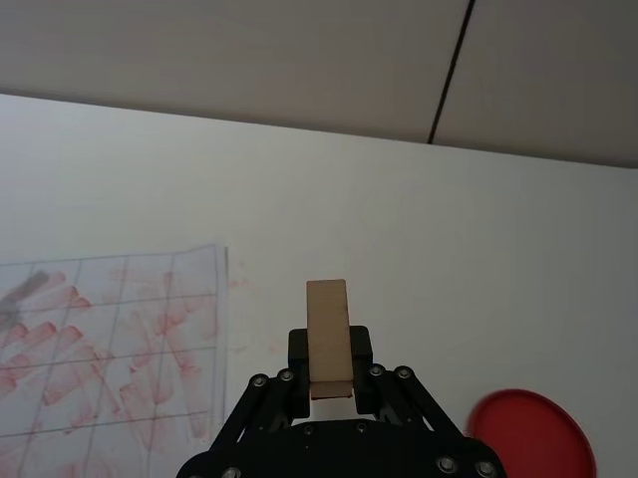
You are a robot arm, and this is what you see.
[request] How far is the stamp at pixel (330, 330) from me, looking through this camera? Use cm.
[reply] roughly 16.4cm
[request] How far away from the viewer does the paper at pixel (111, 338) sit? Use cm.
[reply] roughly 24.7cm
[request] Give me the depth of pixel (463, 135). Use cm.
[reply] roughly 37.4cm
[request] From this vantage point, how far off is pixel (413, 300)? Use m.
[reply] roughly 0.275m
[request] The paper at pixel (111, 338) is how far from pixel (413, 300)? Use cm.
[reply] roughly 20.1cm
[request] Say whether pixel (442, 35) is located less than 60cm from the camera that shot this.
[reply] yep
